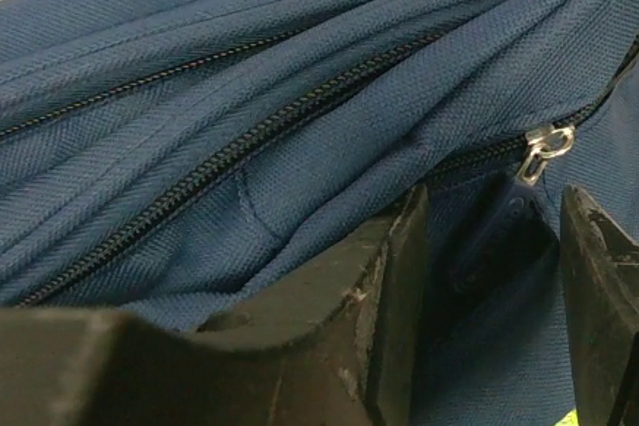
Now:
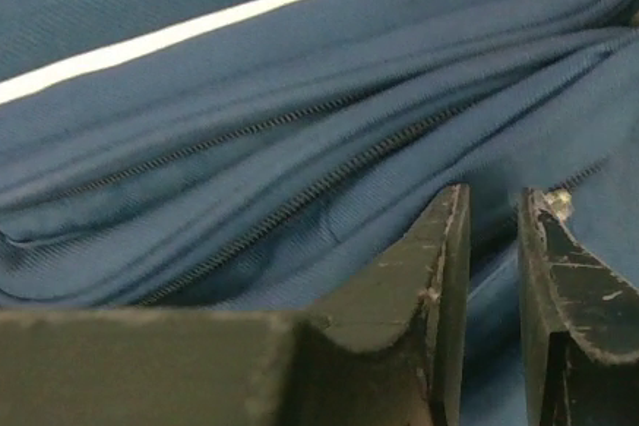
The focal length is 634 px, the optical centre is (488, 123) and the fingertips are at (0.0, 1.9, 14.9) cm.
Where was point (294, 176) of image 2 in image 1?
[196, 141]
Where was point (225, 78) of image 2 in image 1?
[106, 26]
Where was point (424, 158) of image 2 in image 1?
[369, 113]
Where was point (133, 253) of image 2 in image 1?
out of view
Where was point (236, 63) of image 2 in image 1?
[120, 9]
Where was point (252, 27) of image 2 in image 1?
out of view
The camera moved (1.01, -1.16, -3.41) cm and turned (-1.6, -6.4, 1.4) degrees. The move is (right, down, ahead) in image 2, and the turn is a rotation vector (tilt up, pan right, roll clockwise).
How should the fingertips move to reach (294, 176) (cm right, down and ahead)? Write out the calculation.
Match in image 1: (196, 141)
Lens distortion: small
Corrected for the turn = (196, 141) rotated by (1.6, 6.4, -1.4) degrees = (278, 129)
Parallax in y = 129 − 176 = -47 px
Pixels from centre = 129 − 123 = 6 px
Depth = (focal length × move down − pixels from centre × move ahead) / parallax = (634 × (-1.16) − 6 × (-3.41)) / (-47) = (-735.44 − (-20.46)) / (-47) = -714.98 / (-47) = 15.2 cm
Right of the camera = (x − centre x) × depth / focal length = (294 − 488) × 15.2 / 634 = -4.7 cm
Down from the camera = (y − centre y) × depth / focal length = (176 − 123) × 15.2 / 634 = 1.3 cm
Offset = (right, down, depth) − fingertips = (-4.7, 1.3, 15.2) − (0.0, 1.9, 14.9) = (-4.7, -0.6, 0.3) cm
Is that point where the fingertips would close? maybe
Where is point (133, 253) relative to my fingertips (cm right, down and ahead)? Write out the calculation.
Match in image 1: out of view, so can't triangulate
Depth ≈ 17.0 cm
Right of the camera = (x − centre x) × depth / focal length = (133 − 488) × 17.0 / 634 = -9.5 cm
Down from the camera = (y − centre y) × depth / focal length = (253 − 123) × 17.0 / 634 = 3.5 cm
Offset = (right, down, depth) − fingertips = (-9.5, 3.5, 17.0) − (0.0, 1.9, 14.9) = (-9.5, 1.6, 2.1) cm
Is that point where the fingertips would close? no
